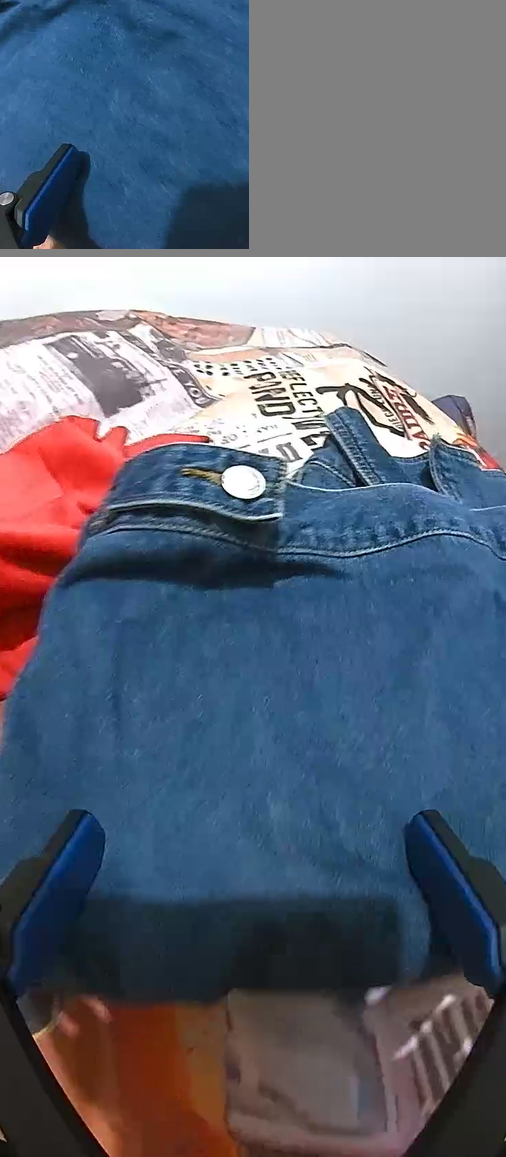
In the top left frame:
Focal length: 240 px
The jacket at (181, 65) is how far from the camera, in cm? Approx. 12.6 centimeters.
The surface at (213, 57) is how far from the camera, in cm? Approx. 12.2 centimeters.
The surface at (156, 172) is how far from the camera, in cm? Approx. 11.2 centimeters.
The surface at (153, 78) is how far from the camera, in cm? Approx. 12.9 centimeters.
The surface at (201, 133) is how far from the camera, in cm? Approx. 11.3 centimeters.
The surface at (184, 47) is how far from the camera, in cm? Approx. 12.7 centimeters.
